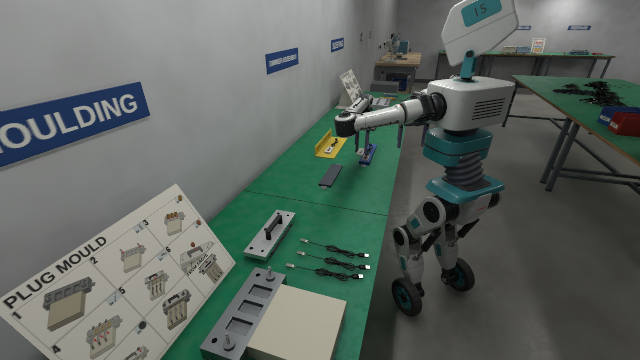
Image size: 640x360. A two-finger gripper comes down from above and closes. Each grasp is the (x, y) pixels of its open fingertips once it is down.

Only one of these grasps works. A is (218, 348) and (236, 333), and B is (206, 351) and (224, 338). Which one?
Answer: A

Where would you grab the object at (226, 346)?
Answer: [[220, 349], [236, 335]]

